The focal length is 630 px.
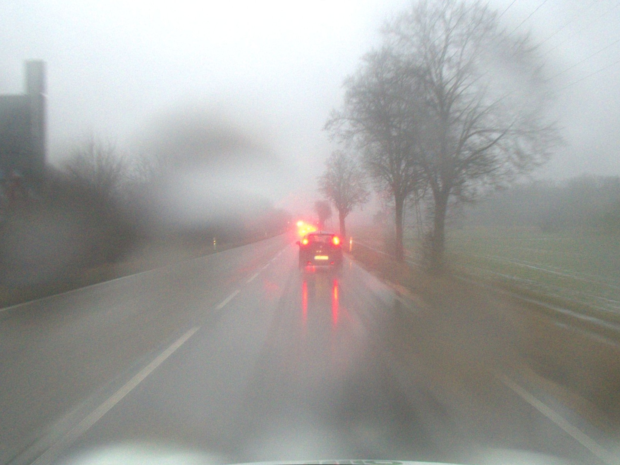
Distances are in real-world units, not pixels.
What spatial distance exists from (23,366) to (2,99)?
43.1 feet

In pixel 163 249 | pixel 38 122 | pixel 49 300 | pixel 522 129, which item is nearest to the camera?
pixel 49 300

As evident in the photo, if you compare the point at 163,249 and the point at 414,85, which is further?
the point at 163,249

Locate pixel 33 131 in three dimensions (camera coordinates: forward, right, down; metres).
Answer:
(17.73, -7.79, -2.72)

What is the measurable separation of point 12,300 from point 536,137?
18.5 meters

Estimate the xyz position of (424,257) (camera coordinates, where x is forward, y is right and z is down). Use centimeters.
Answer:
(2748, 504, 104)

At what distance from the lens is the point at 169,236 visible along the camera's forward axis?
44.1 m

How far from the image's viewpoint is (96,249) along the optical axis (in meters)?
31.6

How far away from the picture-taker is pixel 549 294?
27.9 metres

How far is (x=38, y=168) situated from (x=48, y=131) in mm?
1027

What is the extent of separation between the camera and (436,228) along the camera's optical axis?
1088 inches

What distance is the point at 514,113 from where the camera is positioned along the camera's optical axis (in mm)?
23613

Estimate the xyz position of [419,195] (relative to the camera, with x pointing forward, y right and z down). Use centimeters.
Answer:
(3180, 558, -182)

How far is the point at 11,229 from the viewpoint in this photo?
1747cm

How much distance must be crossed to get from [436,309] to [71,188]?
22.5 m

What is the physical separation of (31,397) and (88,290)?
34.0 ft

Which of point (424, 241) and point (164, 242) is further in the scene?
point (164, 242)

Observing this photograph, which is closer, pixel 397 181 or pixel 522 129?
pixel 522 129

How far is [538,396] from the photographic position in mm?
5948

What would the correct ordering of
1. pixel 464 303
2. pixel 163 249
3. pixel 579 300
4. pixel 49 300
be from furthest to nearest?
pixel 163 249 > pixel 579 300 > pixel 49 300 > pixel 464 303

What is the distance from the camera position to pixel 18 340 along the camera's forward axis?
8.59 m

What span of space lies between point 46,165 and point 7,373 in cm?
1243

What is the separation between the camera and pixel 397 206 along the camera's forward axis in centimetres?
3855
